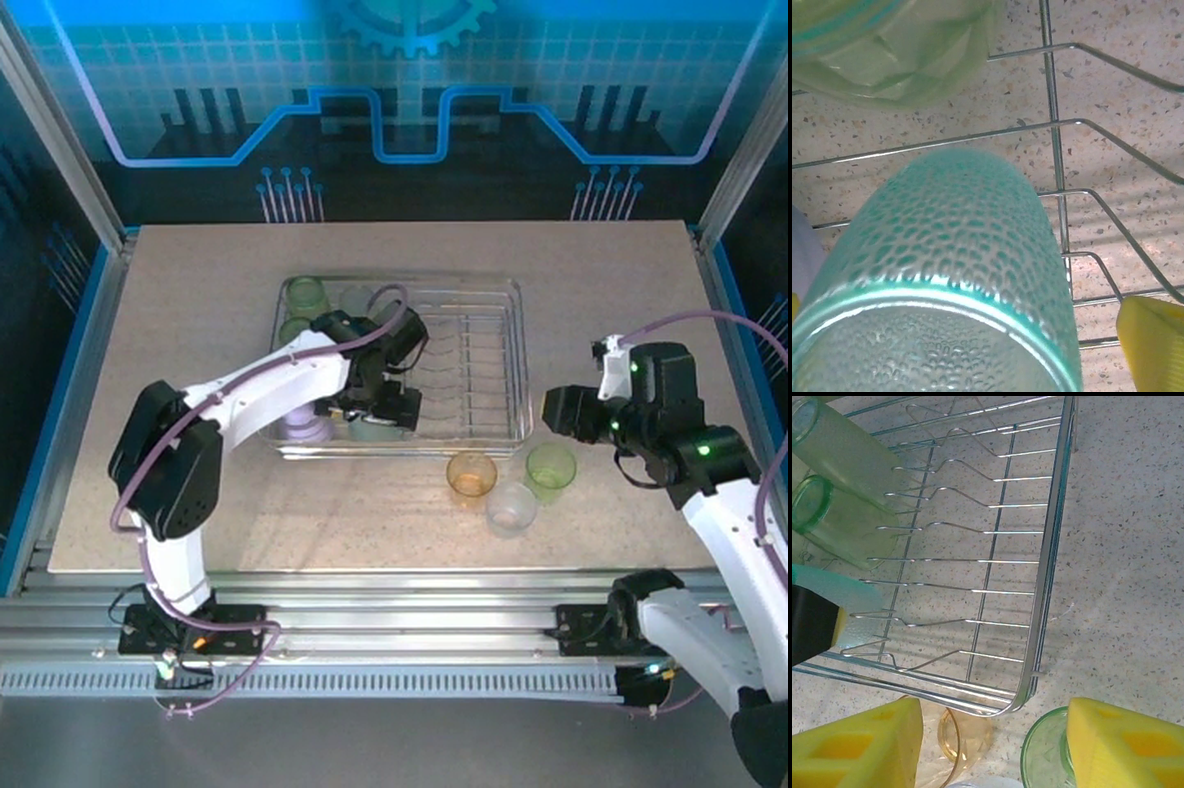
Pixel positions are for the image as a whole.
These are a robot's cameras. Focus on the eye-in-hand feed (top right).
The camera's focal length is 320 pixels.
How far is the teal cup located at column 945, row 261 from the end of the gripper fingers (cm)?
Looks like 4.8 cm.
